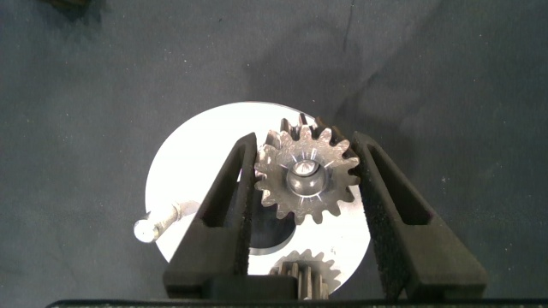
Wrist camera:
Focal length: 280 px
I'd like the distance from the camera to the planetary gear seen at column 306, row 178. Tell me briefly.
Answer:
0.111 meters.
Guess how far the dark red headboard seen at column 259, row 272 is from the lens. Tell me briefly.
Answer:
I don't see any dark red headboard in this image.
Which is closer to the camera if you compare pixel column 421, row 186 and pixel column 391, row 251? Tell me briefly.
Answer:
Pixel column 391, row 251 is closer to the camera.
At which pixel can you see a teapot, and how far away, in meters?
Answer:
I don't see a teapot.
